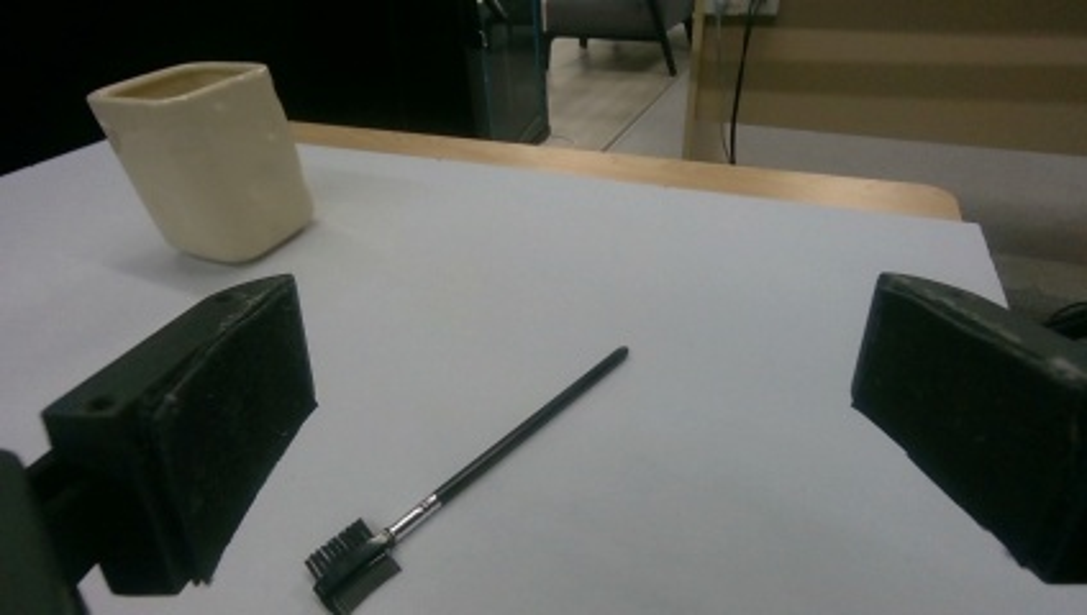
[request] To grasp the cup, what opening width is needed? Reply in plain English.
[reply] Close to 10.0 cm.
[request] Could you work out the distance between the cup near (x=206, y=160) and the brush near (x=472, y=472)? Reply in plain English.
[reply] Roughly 24.6 cm in a straight line.
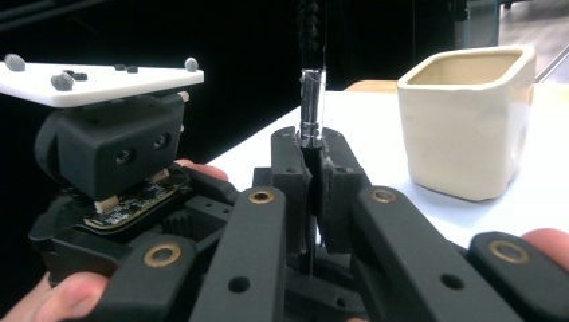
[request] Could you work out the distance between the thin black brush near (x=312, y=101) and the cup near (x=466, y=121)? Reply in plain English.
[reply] Roughly 17.1 cm in a straight line.
